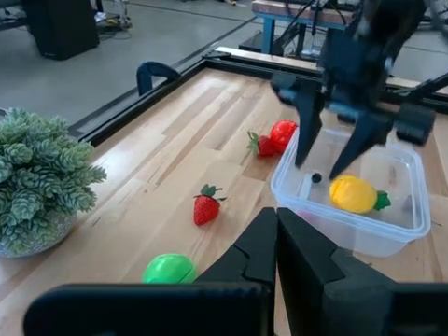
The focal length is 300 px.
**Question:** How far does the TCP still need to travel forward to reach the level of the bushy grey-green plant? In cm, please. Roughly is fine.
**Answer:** Around 14 cm to go.

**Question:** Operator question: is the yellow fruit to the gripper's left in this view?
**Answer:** no

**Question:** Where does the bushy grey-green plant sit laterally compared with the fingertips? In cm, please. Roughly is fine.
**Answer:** Just about 21 cm to the left.

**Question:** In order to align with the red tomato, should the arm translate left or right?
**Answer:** Right, as far as I can tell.

